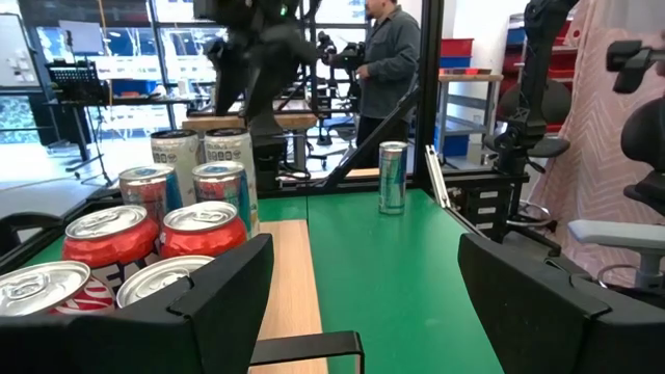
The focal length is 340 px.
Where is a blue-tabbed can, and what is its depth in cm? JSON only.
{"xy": [393, 150], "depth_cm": 65.1}
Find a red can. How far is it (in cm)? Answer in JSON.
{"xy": [204, 232], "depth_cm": 25.1}
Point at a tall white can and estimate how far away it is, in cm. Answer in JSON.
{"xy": [227, 141], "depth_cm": 40.9}
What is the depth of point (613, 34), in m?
2.018
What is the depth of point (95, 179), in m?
3.561
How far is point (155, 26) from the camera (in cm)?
351.4
